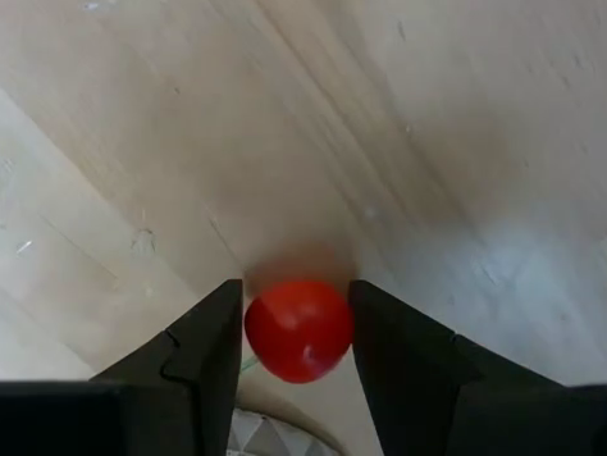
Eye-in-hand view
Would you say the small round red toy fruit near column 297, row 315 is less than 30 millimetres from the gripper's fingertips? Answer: yes
